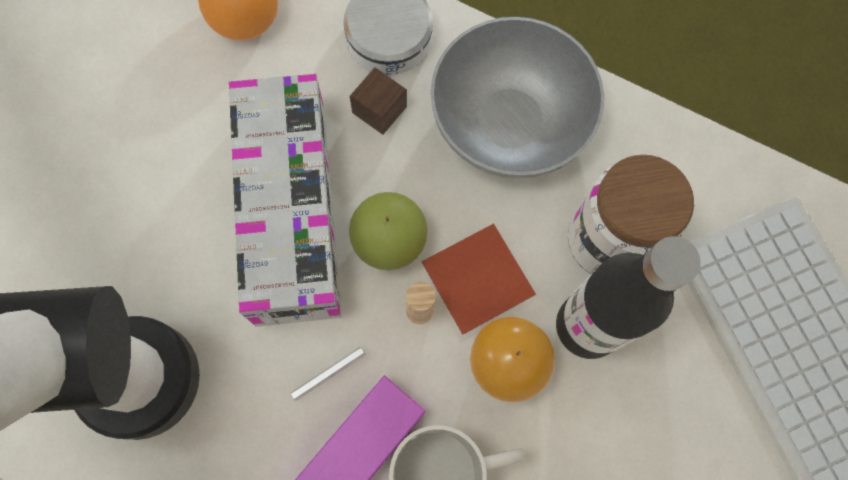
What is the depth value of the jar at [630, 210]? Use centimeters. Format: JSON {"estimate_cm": 59.0}
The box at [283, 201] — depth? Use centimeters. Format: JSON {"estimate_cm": 63.7}
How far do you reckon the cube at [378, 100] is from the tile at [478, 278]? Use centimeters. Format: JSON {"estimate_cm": 18.5}
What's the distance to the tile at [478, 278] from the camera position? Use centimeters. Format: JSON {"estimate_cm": 69.1}
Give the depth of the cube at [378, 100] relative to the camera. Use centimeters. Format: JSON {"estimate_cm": 70.0}
